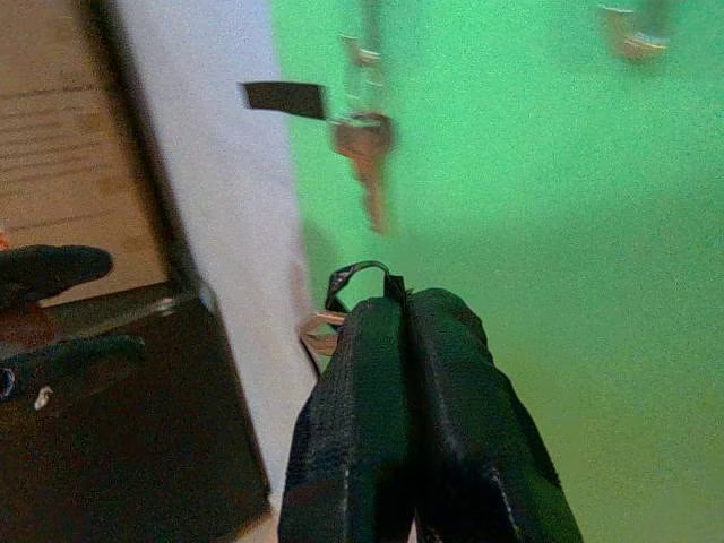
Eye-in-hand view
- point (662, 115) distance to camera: 0.100 m.
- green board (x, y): (543, 225)
